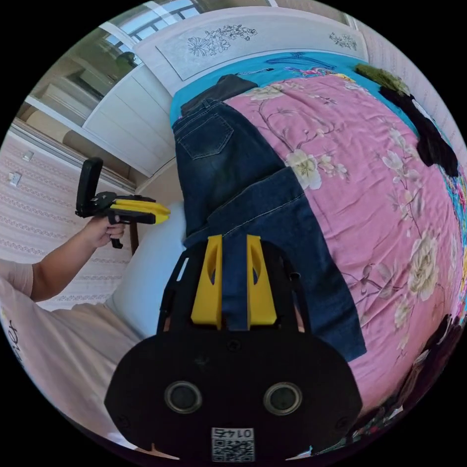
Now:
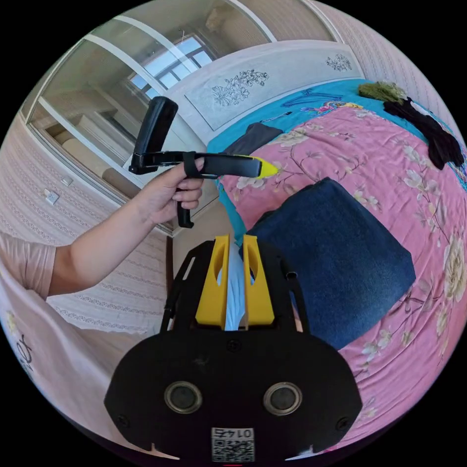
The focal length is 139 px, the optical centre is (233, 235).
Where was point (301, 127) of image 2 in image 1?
[279, 84]
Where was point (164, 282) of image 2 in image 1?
[129, 244]
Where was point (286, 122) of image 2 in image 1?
[264, 78]
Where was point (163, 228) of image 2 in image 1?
[125, 187]
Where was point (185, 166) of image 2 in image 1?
moved
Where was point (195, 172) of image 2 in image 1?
moved
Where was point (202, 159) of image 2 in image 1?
moved
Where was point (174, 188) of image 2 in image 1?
moved
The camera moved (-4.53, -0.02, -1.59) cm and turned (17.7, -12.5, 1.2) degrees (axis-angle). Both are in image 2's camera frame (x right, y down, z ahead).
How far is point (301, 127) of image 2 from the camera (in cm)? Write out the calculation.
In image 1: (279, 84)
Lens distortion: too large to triangulate
Estimated depth ≈ 43.3 cm
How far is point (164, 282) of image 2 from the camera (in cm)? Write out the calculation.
In image 1: (129, 244)
Lens distortion: too large to triangulate
Estimated depth ≈ 111.4 cm
